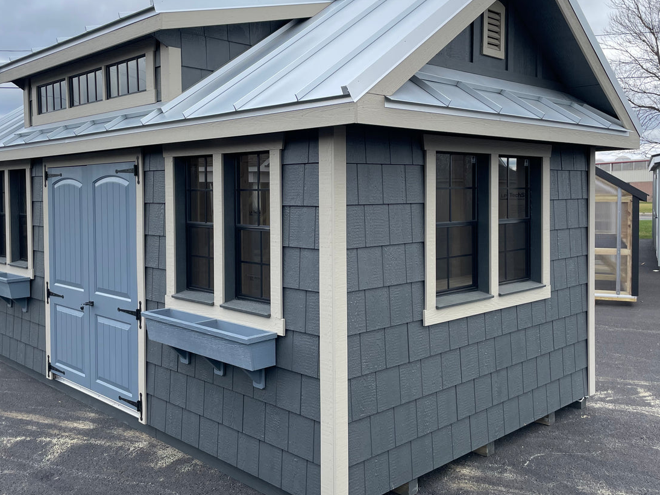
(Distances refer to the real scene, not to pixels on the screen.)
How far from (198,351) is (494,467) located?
7.55 feet

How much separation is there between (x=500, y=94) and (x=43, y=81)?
474cm

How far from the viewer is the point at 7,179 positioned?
6.51 meters

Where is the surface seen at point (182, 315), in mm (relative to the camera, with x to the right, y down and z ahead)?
(-1078, 491, 4357)

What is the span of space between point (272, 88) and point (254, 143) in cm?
36

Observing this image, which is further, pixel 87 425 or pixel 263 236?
pixel 87 425

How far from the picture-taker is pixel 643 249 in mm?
19303

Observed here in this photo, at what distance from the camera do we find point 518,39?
4.88 meters

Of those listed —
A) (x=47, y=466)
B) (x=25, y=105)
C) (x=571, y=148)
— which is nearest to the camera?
(x=47, y=466)

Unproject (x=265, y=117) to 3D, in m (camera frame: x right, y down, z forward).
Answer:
(-0.37, -0.74, 3.38)

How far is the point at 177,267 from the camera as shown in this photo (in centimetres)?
447

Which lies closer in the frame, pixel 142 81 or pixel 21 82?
pixel 142 81

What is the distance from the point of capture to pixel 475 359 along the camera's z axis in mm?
4364

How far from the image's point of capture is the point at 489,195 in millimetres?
4372

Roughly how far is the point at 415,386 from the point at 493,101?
1.94 meters

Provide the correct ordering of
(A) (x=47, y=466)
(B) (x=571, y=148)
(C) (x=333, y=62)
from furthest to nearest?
1. (B) (x=571, y=148)
2. (A) (x=47, y=466)
3. (C) (x=333, y=62)

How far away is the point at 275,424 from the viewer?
3813mm

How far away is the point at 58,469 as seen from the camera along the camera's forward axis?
14.2 feet

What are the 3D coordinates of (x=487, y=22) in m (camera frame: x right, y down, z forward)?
(1.20, -1.71, 4.57)

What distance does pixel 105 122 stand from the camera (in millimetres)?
5069

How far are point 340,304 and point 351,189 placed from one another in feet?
2.15

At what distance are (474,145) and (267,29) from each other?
210cm

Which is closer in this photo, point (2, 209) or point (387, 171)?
point (387, 171)
